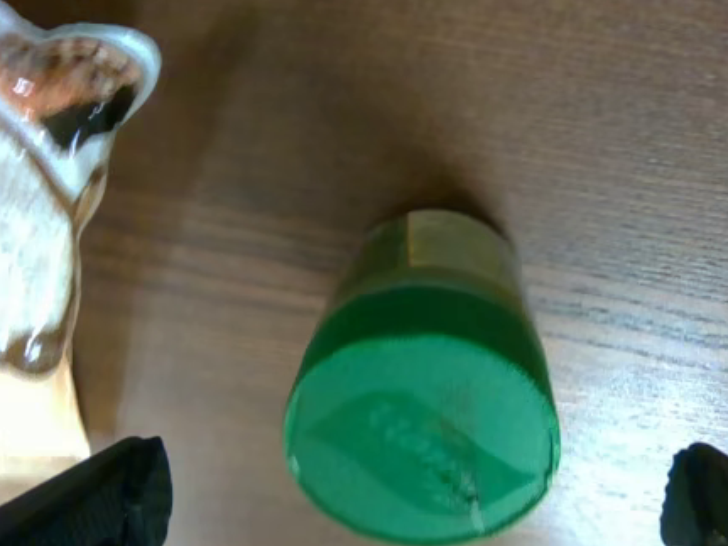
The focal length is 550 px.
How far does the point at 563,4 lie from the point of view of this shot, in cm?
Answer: 15.6 cm
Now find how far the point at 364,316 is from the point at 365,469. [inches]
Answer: 1.4 in
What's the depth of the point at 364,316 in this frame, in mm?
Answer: 126 mm
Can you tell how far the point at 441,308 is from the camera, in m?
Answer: 0.123 m
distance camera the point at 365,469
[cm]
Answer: 12.9 cm
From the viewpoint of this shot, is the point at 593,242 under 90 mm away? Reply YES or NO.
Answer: NO
